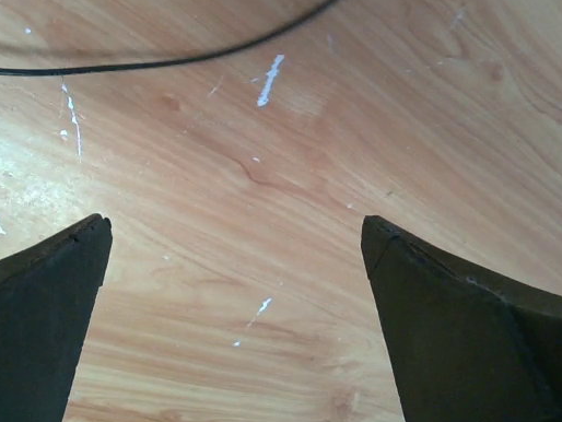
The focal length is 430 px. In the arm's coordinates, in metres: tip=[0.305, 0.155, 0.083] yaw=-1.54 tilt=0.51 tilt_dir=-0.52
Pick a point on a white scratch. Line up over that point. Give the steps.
White scratch: at (264, 100)
Where the gripper would land: (186, 154)
Offset right in the image: about 0.039 m
Offset up in the image: about 0.025 m
Image right, in the arm's axes = (cos(yaw), sin(yaw)) = (cos(-1.54), sin(-1.54)) = (0.031, -1.000)
Image up, in the arm's axes = (-sin(yaw), cos(yaw)) = (1.000, 0.031)
Move = offset right * image right + offset up * image up = 0.039 * (0.031, -1.000) + 0.025 * (1.000, 0.031) = (0.026, -0.038) m
Target = tip + move = (0.305, 0.155) + (0.026, -0.038) = (0.331, 0.117) m
Distance to move = sqrt(0.026^2 + (-0.038)^2) = 0.046 m
Lined up before the move (within 0.02 m)? 0.046 >= 0.02, so no
